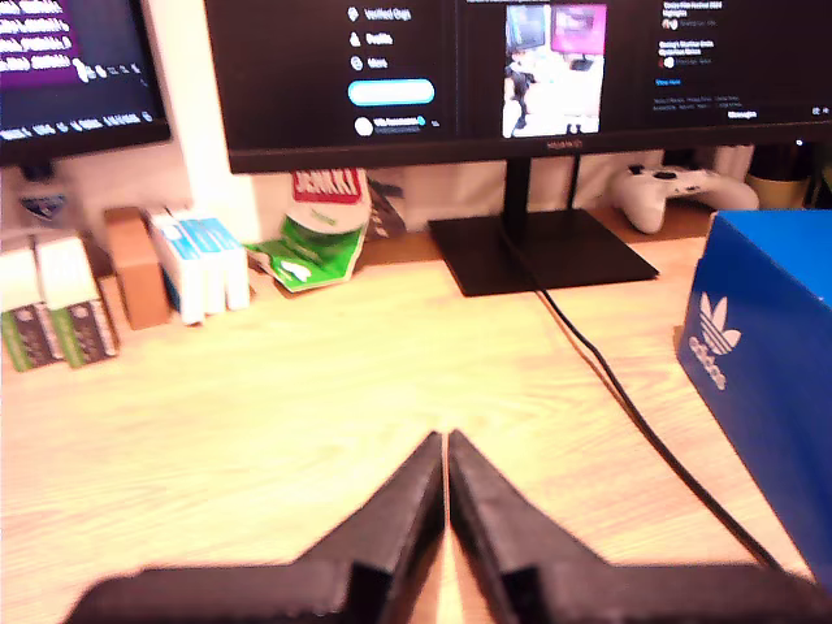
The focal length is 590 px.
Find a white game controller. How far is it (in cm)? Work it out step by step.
Pixel: (640, 191)
Edges: (610, 199), (758, 199)
Size in the image = 758 - 610 = 148 px
True size: about 16.3 cm
Depth = focal length * true size / size in the image = 590 * 16.3 / 148 = 65.0 cm
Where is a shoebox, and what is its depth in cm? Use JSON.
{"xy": [755, 345], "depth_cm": 32.2}
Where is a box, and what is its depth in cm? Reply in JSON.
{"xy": [134, 256], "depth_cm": 46.1}
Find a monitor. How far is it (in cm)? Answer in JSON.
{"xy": [79, 87], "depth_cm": 44.2}
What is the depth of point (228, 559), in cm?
27.7
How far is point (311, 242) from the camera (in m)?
0.585
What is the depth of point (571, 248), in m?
0.591
